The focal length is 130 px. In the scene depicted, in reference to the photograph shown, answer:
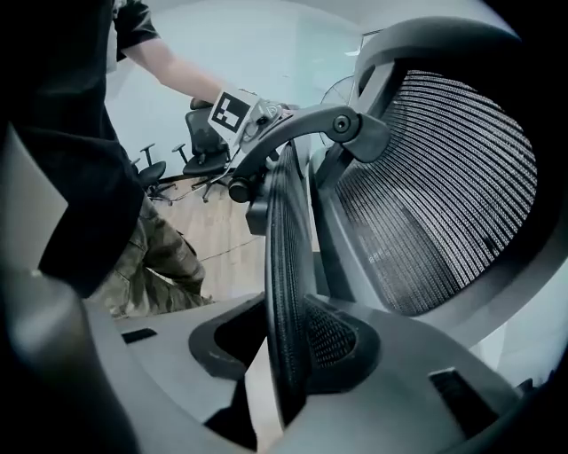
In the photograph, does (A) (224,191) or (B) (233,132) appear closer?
(B) (233,132)

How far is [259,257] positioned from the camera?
3.884 feet

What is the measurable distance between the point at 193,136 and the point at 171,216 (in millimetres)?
1064

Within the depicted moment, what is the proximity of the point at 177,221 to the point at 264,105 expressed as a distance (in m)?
1.75

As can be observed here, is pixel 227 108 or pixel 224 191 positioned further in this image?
pixel 224 191

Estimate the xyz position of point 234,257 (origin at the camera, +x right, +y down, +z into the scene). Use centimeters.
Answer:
(-45.8, 28.7, 116.5)

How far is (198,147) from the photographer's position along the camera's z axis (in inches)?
56.68

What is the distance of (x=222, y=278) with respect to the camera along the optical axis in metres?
1.03

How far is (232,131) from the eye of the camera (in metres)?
0.19

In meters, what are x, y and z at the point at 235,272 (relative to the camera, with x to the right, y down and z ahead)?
(-0.422, 0.399, 1.078)

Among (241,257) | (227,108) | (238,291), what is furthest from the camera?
(241,257)

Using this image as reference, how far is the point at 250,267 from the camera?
1120 mm

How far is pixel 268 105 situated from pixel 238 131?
66 millimetres

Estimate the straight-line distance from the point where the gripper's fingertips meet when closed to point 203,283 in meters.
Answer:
1.20

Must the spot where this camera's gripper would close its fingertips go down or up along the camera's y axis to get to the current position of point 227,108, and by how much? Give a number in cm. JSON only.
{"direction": "up", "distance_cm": 24.4}

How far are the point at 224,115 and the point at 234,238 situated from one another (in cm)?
122.6

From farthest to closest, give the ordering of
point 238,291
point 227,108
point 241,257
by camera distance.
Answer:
point 241,257 → point 238,291 → point 227,108

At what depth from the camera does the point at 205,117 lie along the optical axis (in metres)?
1.23

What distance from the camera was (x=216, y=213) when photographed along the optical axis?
1479 millimetres

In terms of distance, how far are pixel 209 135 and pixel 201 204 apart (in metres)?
0.91

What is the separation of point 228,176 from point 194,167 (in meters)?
0.67

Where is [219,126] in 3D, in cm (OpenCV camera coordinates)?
(-11.2, -17.2, 18.5)

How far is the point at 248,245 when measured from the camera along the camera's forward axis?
49.36 inches

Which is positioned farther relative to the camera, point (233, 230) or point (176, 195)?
point (176, 195)

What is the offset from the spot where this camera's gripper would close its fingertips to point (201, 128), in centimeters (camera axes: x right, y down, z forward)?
(-104.8, -129.1, 119.2)

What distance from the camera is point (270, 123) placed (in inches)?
7.52
